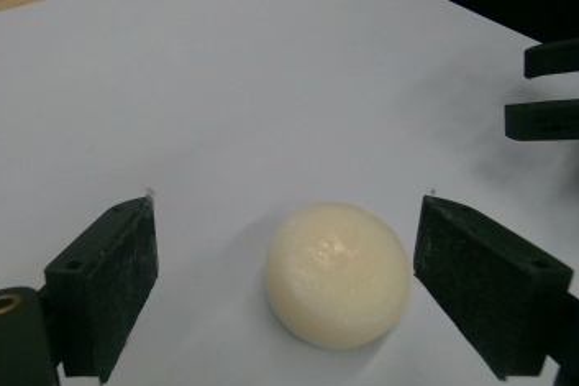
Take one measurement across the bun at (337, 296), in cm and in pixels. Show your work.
Physical span ≈ 6.5 cm
Edges: (337, 204), (337, 349)
Apparent span = 349 − 204 = 145 px
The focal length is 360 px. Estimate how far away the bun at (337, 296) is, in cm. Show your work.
Depth = focal length × physical span ÷ apparent span = 360 × 6.5 ÷ 145 = 16.1 cm
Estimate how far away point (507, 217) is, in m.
0.224
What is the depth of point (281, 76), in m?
0.288
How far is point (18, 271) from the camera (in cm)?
17.7
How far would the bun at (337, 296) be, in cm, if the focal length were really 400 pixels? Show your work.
Depth = focal length × physical span ÷ apparent span = 400 × 6.5 ÷ 145 = 17.9 cm
